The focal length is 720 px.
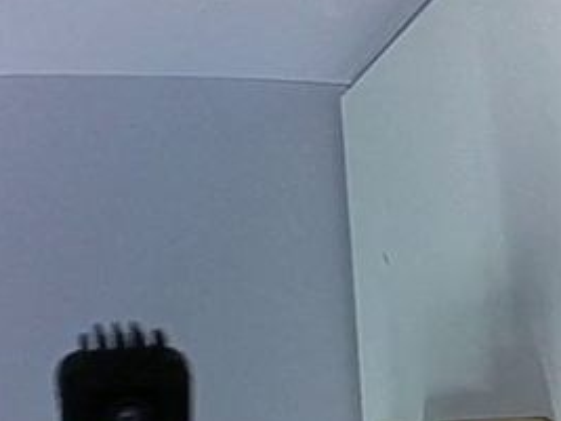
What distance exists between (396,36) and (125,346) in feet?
1.908

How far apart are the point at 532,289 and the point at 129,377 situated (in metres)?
0.327

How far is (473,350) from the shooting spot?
0.516m

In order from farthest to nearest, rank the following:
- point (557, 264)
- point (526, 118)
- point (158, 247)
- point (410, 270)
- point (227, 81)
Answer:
point (227, 81)
point (158, 247)
point (410, 270)
point (526, 118)
point (557, 264)

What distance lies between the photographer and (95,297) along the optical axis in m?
0.711

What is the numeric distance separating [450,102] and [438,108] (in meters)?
0.021

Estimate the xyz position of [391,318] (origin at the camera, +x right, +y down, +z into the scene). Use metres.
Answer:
(0.104, 0.101, 0.666)

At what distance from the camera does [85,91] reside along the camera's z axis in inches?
29.92

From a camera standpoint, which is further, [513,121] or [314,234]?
[314,234]

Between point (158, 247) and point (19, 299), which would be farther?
point (158, 247)

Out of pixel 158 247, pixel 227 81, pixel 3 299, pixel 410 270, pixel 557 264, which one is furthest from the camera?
pixel 227 81

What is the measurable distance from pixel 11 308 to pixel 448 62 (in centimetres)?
47.3

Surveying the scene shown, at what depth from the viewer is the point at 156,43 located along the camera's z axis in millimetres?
703

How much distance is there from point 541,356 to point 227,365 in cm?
37.5

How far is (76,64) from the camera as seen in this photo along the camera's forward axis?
2.427 ft

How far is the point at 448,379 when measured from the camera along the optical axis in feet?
1.809

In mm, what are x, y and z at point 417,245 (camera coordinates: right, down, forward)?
(118, 29, 618)

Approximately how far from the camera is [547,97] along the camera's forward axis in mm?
429

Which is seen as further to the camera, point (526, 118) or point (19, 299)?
point (19, 299)

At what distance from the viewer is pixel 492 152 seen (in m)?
0.497

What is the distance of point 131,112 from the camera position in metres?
0.767

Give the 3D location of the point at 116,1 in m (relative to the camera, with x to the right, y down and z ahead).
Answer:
(-0.146, -0.188, 0.620)

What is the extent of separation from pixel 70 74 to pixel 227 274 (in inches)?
10.90
